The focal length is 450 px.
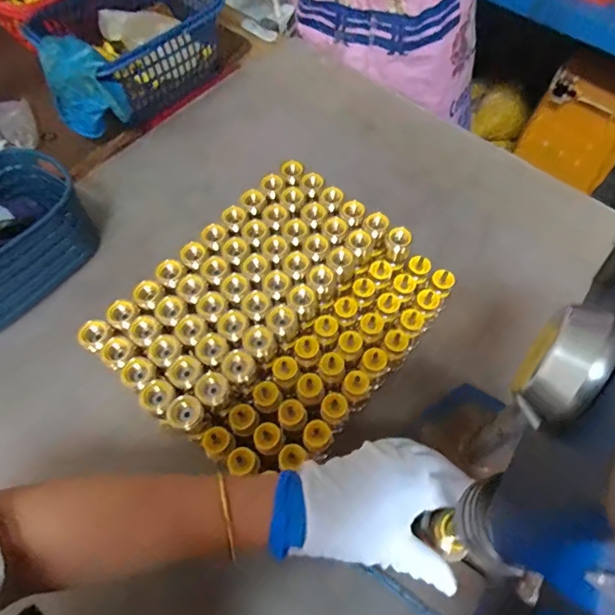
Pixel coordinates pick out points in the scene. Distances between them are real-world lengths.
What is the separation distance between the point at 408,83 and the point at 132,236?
0.487 m

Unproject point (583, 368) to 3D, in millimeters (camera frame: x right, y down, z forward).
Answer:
(80, 18, 123)

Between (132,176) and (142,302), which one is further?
(132,176)

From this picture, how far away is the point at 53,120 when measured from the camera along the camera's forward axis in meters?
0.682

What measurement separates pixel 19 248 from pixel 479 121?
131.7 cm

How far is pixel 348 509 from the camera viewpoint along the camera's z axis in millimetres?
314

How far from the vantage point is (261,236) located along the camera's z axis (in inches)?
20.09

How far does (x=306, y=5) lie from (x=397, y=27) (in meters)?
0.184

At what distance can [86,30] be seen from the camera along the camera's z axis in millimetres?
698

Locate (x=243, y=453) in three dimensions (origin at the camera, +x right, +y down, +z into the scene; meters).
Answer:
(-0.058, 0.136, 0.413)

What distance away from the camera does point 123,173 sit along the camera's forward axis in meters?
0.644

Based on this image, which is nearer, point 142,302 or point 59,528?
point 59,528

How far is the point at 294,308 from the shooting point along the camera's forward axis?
465mm

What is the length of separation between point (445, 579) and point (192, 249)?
0.393m

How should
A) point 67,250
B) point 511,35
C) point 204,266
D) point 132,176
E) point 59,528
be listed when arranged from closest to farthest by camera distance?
point 59,528 → point 204,266 → point 67,250 → point 132,176 → point 511,35

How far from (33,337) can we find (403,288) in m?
0.426

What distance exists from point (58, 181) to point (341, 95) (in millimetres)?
411

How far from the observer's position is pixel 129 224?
590mm

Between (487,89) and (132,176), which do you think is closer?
(132,176)

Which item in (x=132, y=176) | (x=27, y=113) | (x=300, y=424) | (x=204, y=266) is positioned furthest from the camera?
(x=27, y=113)

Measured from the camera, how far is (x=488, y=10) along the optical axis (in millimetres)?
1286

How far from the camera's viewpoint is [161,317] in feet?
1.516

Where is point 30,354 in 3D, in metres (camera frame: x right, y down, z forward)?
(-0.310, 0.054, 0.522)
